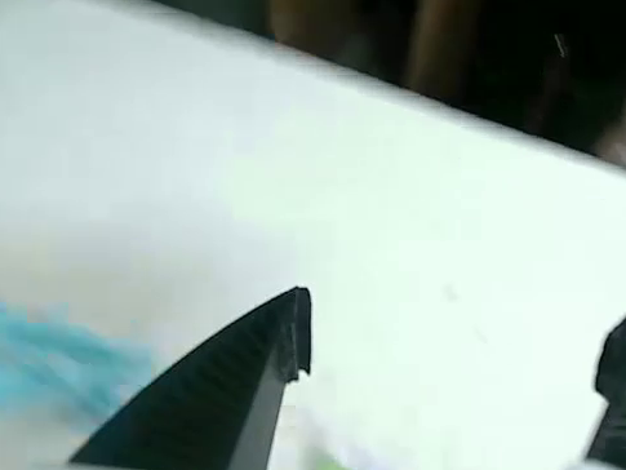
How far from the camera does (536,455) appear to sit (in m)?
0.33

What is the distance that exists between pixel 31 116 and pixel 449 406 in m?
0.41

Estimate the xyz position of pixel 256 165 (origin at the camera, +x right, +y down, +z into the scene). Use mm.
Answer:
(-45, -55, 466)

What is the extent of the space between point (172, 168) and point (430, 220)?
206 millimetres

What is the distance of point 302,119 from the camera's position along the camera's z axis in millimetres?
496

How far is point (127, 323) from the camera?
15.00 inches

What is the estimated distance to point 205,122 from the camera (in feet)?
1.64

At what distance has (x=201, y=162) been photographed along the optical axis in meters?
0.47

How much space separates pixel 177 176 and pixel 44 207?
0.320 ft

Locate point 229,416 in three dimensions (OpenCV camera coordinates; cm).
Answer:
(-1.3, 2.9, 9.6)

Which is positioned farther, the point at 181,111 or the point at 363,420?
the point at 181,111

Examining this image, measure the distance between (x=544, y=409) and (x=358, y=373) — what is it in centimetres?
11.2

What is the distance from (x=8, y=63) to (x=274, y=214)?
1.045ft

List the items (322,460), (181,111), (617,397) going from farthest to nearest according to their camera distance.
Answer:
(181,111), (322,460), (617,397)

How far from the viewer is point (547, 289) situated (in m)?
0.39

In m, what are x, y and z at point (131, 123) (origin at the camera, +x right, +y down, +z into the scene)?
(-0.153, -0.095, 0.502)

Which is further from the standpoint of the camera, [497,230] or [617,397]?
[497,230]

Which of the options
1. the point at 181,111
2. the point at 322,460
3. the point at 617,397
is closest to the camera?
the point at 617,397

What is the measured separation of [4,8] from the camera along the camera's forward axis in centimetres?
61.4

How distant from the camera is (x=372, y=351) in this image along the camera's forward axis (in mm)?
364

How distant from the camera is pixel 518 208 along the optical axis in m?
0.43

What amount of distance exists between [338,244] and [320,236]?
15mm

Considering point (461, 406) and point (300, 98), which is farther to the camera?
point (300, 98)
